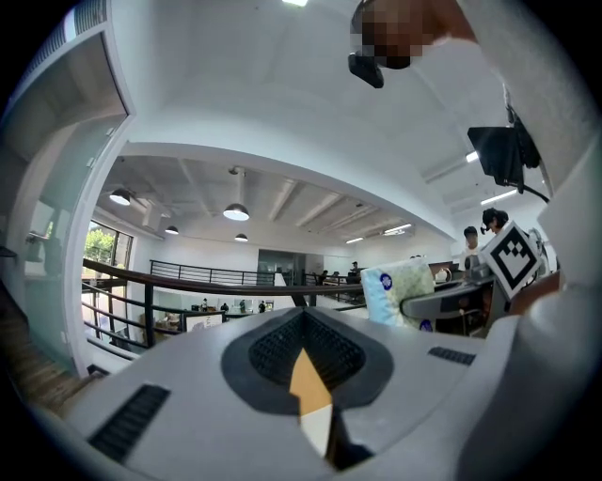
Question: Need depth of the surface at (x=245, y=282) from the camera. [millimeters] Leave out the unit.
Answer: 5697

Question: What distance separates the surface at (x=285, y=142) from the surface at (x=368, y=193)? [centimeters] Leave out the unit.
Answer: 112.1

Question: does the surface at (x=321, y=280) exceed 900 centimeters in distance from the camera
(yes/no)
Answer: no

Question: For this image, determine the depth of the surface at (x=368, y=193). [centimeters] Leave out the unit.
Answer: 160.3

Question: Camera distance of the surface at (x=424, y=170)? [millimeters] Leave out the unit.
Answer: 2613

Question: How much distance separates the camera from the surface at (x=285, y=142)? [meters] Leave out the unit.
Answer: 1.266

